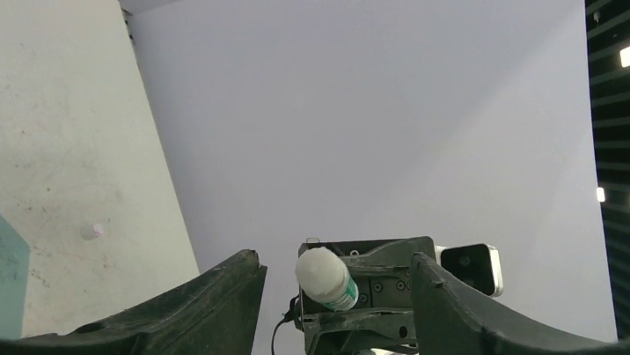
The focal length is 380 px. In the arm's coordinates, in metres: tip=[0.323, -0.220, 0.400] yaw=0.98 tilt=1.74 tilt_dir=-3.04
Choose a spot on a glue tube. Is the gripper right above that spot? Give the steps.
Glue tube: at (324, 277)
Where the gripper would land: left of the picture
Offset right in the picture ~ 0.004 m
Offset up in the picture ~ -0.007 m
Picture right, in the arm's axes = (cos(yaw), sin(yaw)) = (cos(0.98), sin(0.98)) = (0.557, 0.830)
Picture up, in the arm's axes = (-sin(yaw), cos(yaw)) = (-0.830, 0.557)
Move = offset right * picture right + offset up * picture up = 0.004 * (0.557, 0.830) + (-0.007) * (-0.830, 0.557) = (0.008, -0.001) m
Target = tip + move = (0.323, -0.220) + (0.008, -0.001) = (0.331, -0.221) m
Distance to move = sqrt(0.008**2 + (-0.001)**2) = 0.008 m
Lined up (within 0.02 m)? 0.008 < 0.02, so yes
